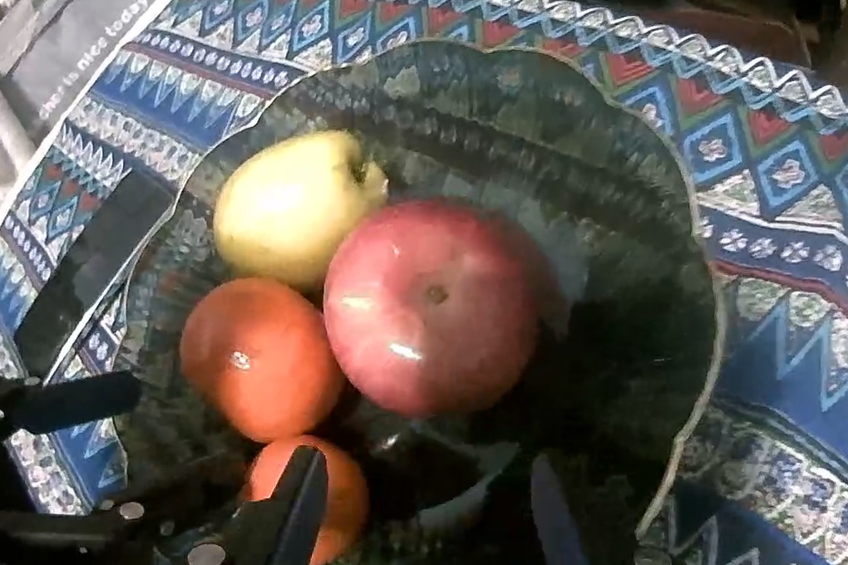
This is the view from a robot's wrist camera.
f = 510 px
camera to the pear at (284, 209) distance pls
Answer in cm.
18.5 centimeters
Estimate the red apple at (428, 292)'s real width, not how big it looks in the image. Answer in cm.
6.6 centimeters
camera to the smaller orange fruit at (257, 356) distance pls
Answer in cm.
17.3 centimeters
Compute the norm of the vector from the smaller orange fruit at (257, 356) to the pear at (284, 209). Answer in cm.
5.6 centimeters
